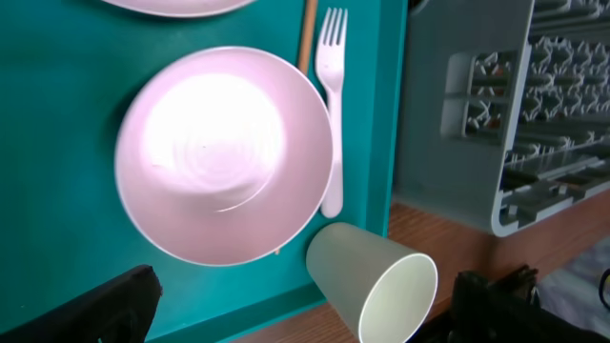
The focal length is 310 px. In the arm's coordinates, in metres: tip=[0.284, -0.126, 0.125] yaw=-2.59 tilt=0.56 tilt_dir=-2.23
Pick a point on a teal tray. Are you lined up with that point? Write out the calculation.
Teal tray: at (86, 49)
Going straight down, the gripper lands at: (204, 178)
Offset right in the image ≈ -0.054 m
Offset up in the image ≈ 0.076 m
Image right, in the arm's axes = (cos(yaw), sin(yaw)) = (cos(-2.59), sin(-2.59)) = (-0.852, -0.524)
Image up, in the arm's axes = (-sin(yaw), cos(yaw)) = (0.524, -0.852)
Move = offset right × image right + offset up × image up = -0.054 × (-0.852, -0.524) + 0.076 × (0.524, -0.852) = (0.086, -0.036) m
New position = tip + move = (0.284, -0.126) + (0.086, -0.036) = (0.370, -0.162) m
Length of the move = √(0.086² + (-0.036)²) = 0.093 m
Lined up (within 0.02 m)? 0.093 ≥ 0.02, so no
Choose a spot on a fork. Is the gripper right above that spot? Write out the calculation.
Fork: at (334, 32)
Going straight down, the gripper lands at: (204, 178)
Offset right in the image ≈ 0.096 m
Offset up in the image ≈ 0.096 m
Image right, in the arm's axes = (cos(yaw), sin(yaw)) = (cos(-2.59), sin(-2.59)) = (-0.852, -0.524)
Image up, in the arm's axes = (-sin(yaw), cos(yaw)) = (0.524, -0.852)
Move = offset right × image right + offset up × image up = 0.096 × (-0.852, -0.524) + 0.096 × (0.524, -0.852) = (-0.031, -0.132) m
New position = tip + move = (0.284, -0.126) + (-0.031, -0.132) = (0.253, -0.258) m
Length of the move = √((-0.031)² + (-0.132)²) = 0.136 m
Lined up (within 0.02 m)? 0.136 ≥ 0.02, so no
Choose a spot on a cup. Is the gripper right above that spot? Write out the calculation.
Cup: at (376, 277)
Going straight down, the gripper lands at: (204, 178)
Offset right in the image ≈ 0.083 m
Offset up in the image ≈ -0.057 m
Image right, in the arm's axes = (cos(yaw), sin(yaw)) = (cos(-2.59), sin(-2.59)) = (-0.852, -0.524)
Image up, in the arm's axes = (-sin(yaw), cos(yaw)) = (0.524, -0.852)
Move = offset right × image right + offset up × image up = 0.083 × (-0.852, -0.524) + (-0.057) × (0.524, -0.852) = (-0.101, 0.005) m
New position = tip + move = (0.284, -0.126) + (-0.101, 0.005) = (0.183, -0.121) m
Length of the move = √((-0.101)² + 0.005²) = 0.101 m
Lined up (within 0.02 m)? 0.101 ≥ 0.02, so no
